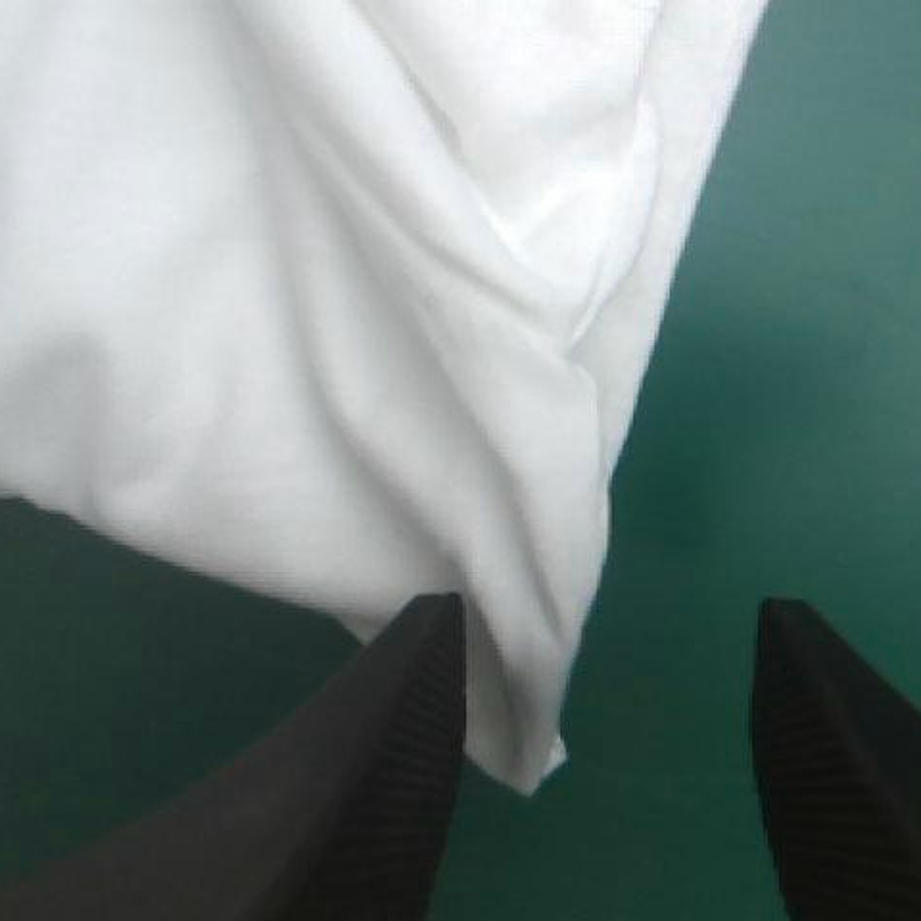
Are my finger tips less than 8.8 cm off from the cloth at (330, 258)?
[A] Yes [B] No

[A]

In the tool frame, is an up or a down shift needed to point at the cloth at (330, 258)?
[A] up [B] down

[A]

